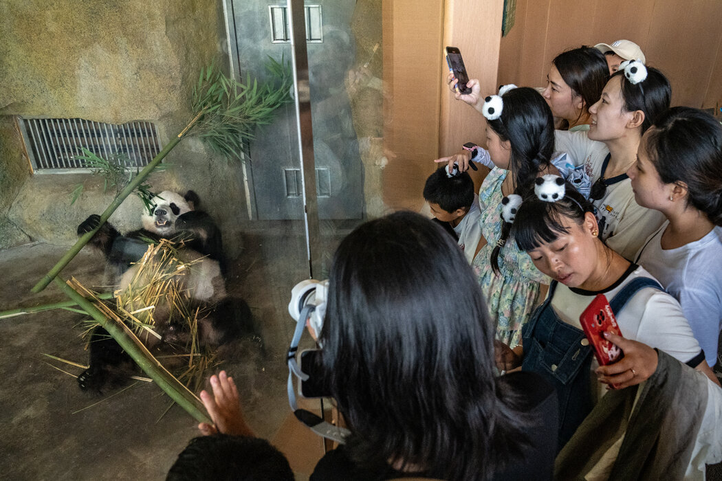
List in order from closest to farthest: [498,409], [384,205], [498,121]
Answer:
1. [498,409]
2. [498,121]
3. [384,205]

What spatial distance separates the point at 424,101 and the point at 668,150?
1.18m

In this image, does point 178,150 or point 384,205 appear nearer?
point 178,150

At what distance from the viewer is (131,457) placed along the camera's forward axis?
2.79 ft

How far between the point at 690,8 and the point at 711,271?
9.23ft

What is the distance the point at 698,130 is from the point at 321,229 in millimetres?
1039

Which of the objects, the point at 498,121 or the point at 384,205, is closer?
the point at 498,121

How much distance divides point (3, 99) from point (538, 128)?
4.41 ft

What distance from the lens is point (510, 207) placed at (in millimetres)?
1443

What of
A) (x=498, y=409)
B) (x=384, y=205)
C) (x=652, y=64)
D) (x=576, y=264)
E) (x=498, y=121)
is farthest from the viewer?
(x=652, y=64)

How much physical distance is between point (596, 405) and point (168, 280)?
837 mm

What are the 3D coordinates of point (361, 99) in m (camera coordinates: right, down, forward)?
(0.00, -0.51, 1.83)

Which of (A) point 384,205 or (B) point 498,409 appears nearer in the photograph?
(B) point 498,409

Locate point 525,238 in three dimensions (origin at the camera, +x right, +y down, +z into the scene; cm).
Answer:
(38, 0, 117)

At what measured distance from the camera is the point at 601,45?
2.28m

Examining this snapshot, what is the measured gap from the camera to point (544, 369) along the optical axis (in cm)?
110

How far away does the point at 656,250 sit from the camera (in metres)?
1.27

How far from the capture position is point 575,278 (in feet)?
3.60

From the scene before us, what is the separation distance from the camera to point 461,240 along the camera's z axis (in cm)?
189

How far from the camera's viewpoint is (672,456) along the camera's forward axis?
907mm

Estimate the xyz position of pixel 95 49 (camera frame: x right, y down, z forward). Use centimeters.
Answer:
(-38, -27, 72)

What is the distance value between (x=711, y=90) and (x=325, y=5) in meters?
3.22

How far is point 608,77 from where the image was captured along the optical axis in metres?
2.01
